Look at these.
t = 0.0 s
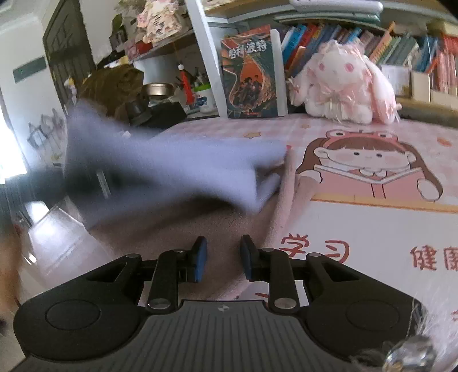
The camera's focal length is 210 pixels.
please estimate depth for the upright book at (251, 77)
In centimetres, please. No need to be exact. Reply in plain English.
46 cm or so.
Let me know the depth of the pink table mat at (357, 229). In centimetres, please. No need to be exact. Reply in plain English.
Roughly 16 cm.
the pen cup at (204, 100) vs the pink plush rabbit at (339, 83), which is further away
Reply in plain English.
The pen cup, I'd say.
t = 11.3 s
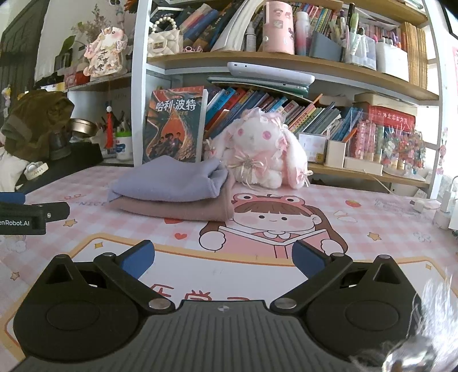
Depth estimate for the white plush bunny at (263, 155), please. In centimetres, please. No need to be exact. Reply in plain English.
That's 45 cm.
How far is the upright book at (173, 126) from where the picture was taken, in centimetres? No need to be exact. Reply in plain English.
The camera is 52 cm from the upright book at (173, 126).
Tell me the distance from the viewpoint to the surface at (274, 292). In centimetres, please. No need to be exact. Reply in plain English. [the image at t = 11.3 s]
Roughly 18 cm.
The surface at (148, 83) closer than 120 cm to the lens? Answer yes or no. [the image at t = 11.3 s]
yes
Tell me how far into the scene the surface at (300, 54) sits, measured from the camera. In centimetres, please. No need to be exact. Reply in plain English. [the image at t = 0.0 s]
Close to 44 cm.
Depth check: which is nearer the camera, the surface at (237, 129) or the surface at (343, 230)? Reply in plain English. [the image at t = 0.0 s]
The surface at (343, 230) is nearer the lens.
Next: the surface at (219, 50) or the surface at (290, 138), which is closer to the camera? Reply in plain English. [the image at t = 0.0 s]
The surface at (290, 138), I think.
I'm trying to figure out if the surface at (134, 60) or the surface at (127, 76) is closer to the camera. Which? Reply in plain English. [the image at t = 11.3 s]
Should be the surface at (134, 60).
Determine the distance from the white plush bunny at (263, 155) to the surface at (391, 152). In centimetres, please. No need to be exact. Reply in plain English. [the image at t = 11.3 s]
My estimate is 40 cm.
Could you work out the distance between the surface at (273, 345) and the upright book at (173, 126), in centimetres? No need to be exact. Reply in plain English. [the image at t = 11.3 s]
I get 54 cm.
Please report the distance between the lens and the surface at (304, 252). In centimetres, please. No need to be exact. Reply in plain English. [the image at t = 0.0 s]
The depth is 16 cm.
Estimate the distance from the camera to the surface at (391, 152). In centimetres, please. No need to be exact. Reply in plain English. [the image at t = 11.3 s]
It's about 47 cm away.
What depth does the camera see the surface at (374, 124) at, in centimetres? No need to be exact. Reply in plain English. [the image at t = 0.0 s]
Somewhere near 33 cm.
